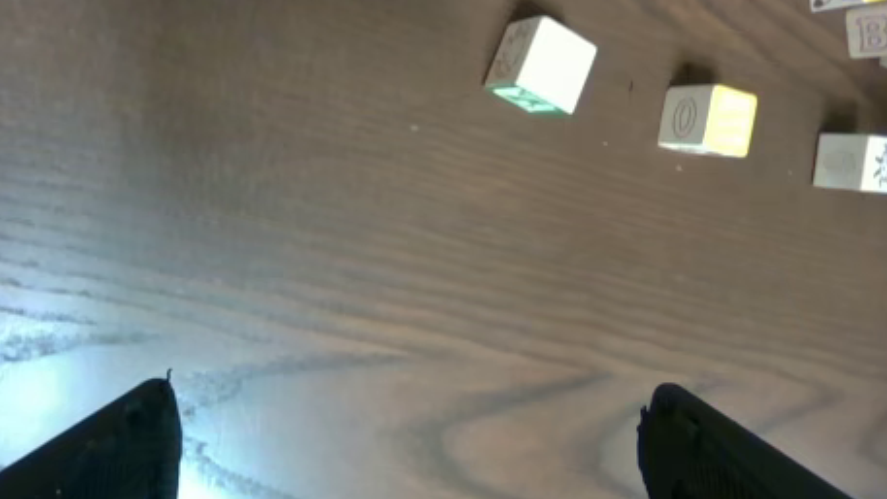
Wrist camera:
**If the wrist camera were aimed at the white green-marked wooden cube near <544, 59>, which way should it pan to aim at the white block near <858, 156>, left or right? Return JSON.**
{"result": "right"}

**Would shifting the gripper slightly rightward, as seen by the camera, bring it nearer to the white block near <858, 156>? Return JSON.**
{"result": "yes"}

